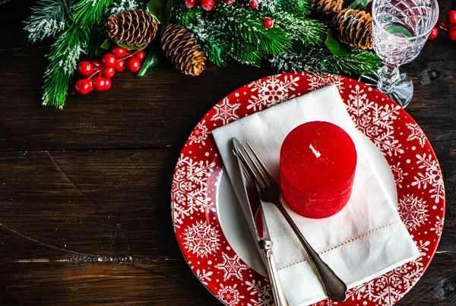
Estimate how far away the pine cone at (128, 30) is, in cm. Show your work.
Edges: (105, 26), (158, 26)
Real size ≈ 8.4 cm
Size in pixels = 158 - 105 = 53 px
Focal length ≈ 520 px
Depth = focal length · real size / size in pixels = 520 · 8.4 / 53 = 82.4 cm
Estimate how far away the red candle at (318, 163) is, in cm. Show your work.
Edges: (318, 120), (318, 218)
Real size ≈ 12.3 cm
Size in pixels = 218 - 120 = 98 px
Depth = focal length · real size / size in pixels = 520 · 12.3 / 98 = 65.3 cm
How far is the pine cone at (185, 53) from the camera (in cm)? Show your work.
Edges: (162, 26), (201, 72)
Real size ≈ 9.8 cm
Size in pixels = √((201 - 162)² + (72 - 26)²) = 60 px
Depth = focal length · real size / size in pixels = 520 · 9.8 / 60 = 84.9 cm
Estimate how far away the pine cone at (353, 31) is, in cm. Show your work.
Edges: (353, 9), (353, 47)
Real size ≈ 6.0 cm
Size in pixels = 47 - 9 = 38 px
Depth = focal length · real size / size in pixels = 520 · 6.0 / 38 = 82.1 cm
